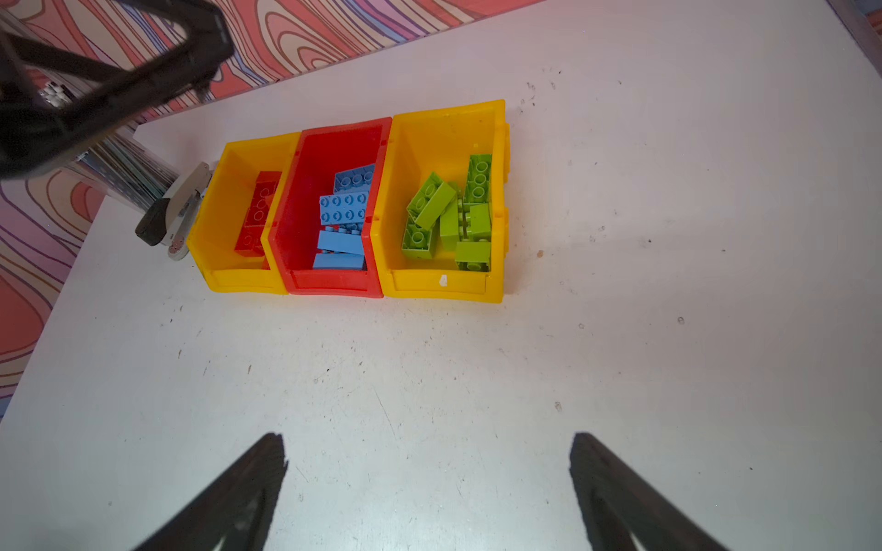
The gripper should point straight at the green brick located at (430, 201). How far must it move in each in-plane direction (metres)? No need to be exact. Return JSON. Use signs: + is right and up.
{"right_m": 0.01, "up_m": 0.00}
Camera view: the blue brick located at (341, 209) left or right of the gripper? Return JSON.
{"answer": "left"}
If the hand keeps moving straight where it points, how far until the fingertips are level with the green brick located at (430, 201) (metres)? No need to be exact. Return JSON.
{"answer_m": 0.26}
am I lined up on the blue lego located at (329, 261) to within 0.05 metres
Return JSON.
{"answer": false}
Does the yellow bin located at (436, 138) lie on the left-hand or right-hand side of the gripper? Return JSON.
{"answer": "right"}
